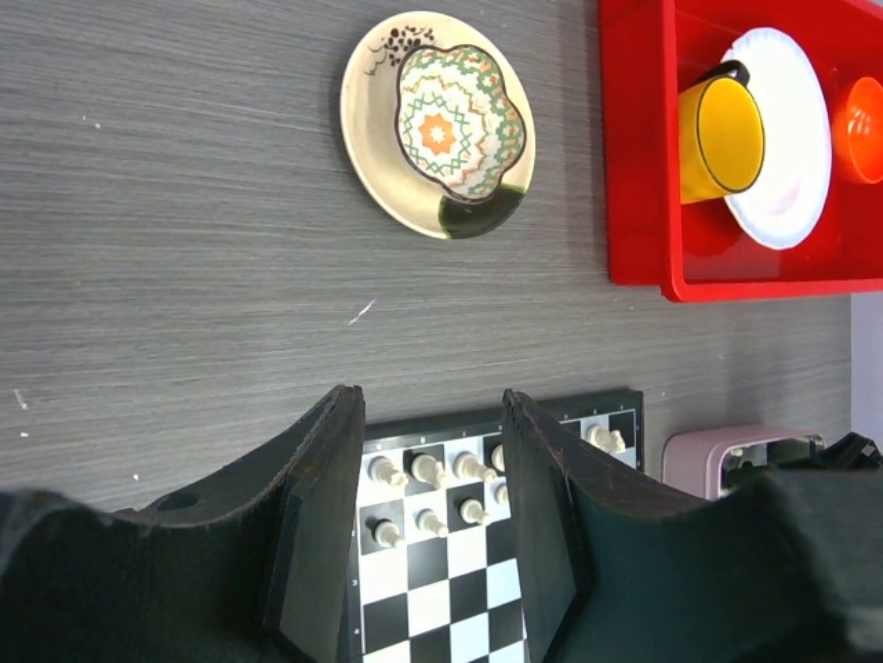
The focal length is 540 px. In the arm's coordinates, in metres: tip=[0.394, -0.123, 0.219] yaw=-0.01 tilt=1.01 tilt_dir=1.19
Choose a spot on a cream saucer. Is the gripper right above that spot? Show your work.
Cream saucer: at (415, 200)
Spot straight below the gripper: (265, 376)
Offset right in the image ≈ 0.094 m
Offset up in the image ≈ 0.115 m
Image right, in the arm's axes = (cos(yaw), sin(yaw)) = (cos(-0.01), sin(-0.01)) = (1.000, -0.010)
Image up, in the arm's axes = (-sin(yaw), cos(yaw)) = (0.010, 1.000)
Move = offset right * image right + offset up * image up = 0.094 * (1.000, -0.010) + 0.115 * (0.010, 1.000) = (0.095, 0.114) m
New position = tip + move = (0.394, -0.123) + (0.095, 0.114) = (0.489, -0.009) m
Length of the move = sqrt(0.095^2 + 0.114^2) = 0.148 m
Lined up (within 0.02 m)? 0.148 >= 0.02, so no
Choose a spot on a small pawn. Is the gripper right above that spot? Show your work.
Small pawn: at (467, 468)
Spot straight below the gripper: (265, 376)
Offset right in the image ≈ 0.132 m
Offset up in the image ≈ -0.067 m
Image right, in the arm's axes = (cos(yaw), sin(yaw)) = (cos(-0.01), sin(-0.01)) = (1.000, -0.010)
Image up, in the arm's axes = (-sin(yaw), cos(yaw)) = (0.010, 1.000)
Move = offset right * image right + offset up * image up = 0.132 * (1.000, -0.010) + (-0.067) * (0.010, 1.000) = (0.131, -0.068) m
New position = tip + move = (0.394, -0.123) + (0.131, -0.068) = (0.525, -0.191) m
Length of the move = sqrt(0.131^2 + (-0.068)^2) = 0.148 m
Lined up (within 0.02 m)? 0.148 >= 0.02, so no
